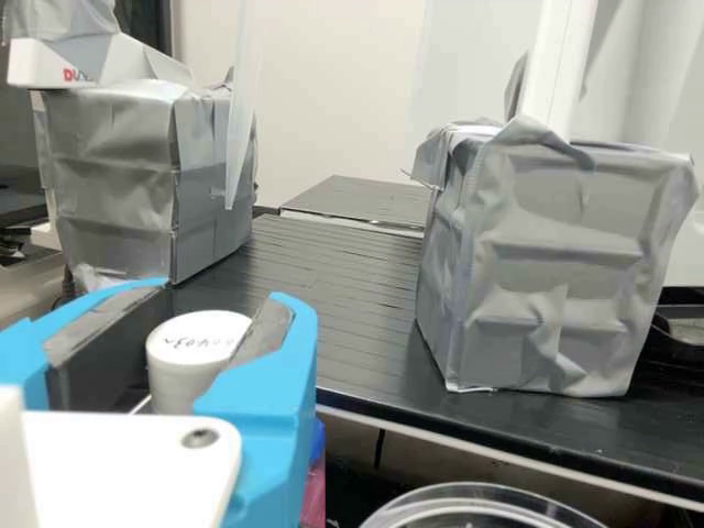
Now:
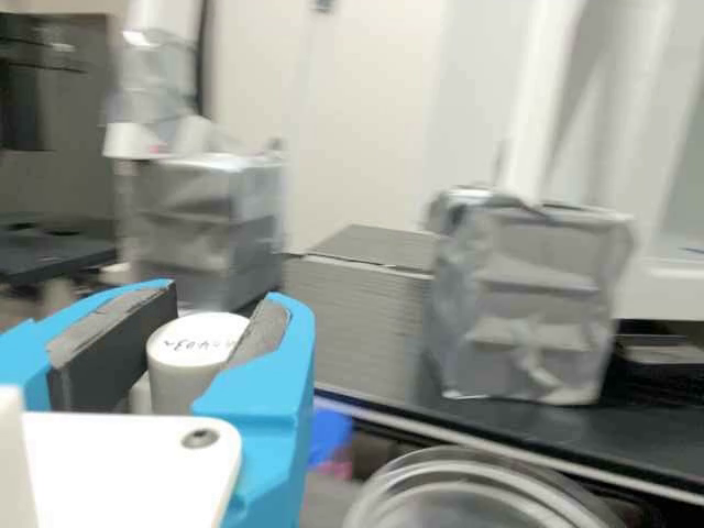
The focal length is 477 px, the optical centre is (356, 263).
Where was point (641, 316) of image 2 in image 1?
[680, 282]
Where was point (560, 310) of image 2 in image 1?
[591, 281]
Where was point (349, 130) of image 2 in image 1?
[332, 70]
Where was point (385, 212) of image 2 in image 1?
[373, 163]
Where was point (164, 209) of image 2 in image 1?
[87, 153]
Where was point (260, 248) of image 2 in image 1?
[212, 202]
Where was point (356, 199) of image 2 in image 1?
[342, 149]
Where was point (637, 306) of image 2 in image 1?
[676, 271]
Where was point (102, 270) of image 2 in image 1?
[32, 231]
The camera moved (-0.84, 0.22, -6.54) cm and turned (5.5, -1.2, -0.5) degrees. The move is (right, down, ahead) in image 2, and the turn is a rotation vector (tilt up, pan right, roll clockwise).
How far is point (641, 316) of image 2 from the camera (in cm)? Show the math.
In image 1: (680, 282)
Lens distortion: small
Corrected for the turn = (680, 282) rotated by (-5.5, 1.2, 0.5) degrees = (697, 332)
Parallax in x = 697 - 641 = 56 px
Pixels from centre = 697 - 356 = 341 px
Depth = (focal length * move right - pixels from centre * move ahead) / parallax = (477 * (-0.84) - 341 * (-6.54)) / 56 = (-400.68 - (-2230.14)) / 56 = 1829.46 / 56 = 32.7 cm
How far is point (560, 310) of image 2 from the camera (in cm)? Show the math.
In image 1: (591, 281)
Lens distortion: small
Corrected for the turn = (591, 281) rotated by (-5.5, 1.2, 0.5) degrees = (605, 330)
Parallax in x = 605 - 560 = 45 px
Pixels from centre = 605 - 356 = 249 px
Depth = (focal length * move right - pixels from centre * move ahead) / parallax = (477 * (-0.84) - 249 * (-6.54)) / 45 = (-400.68 - (-1628.46)) / 45 = 1227.78 / 45 = 27.3 cm
